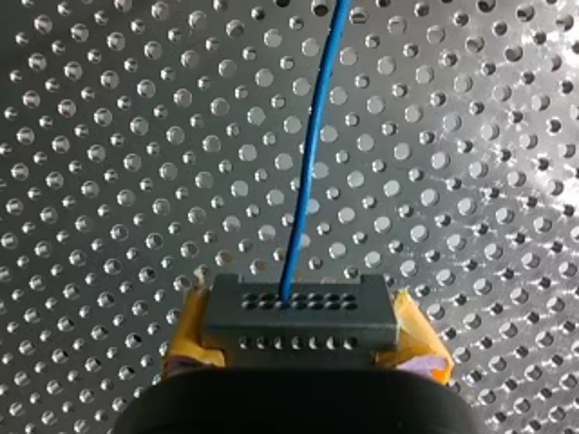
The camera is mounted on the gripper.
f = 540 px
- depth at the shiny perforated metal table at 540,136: 28.2 cm
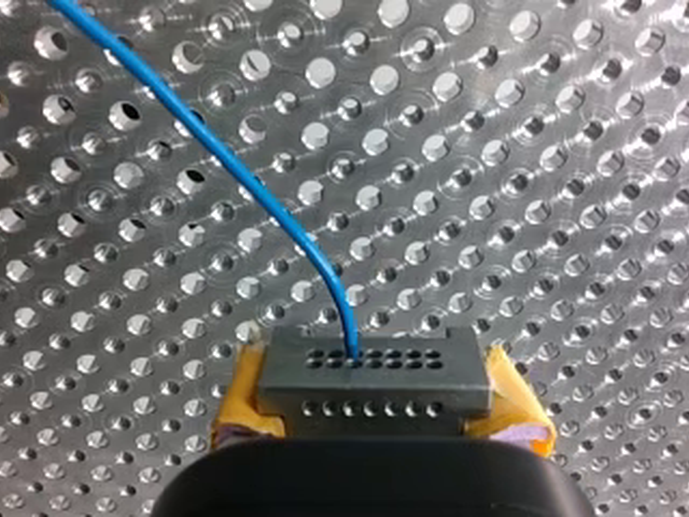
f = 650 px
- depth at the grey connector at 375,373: 11.5 cm
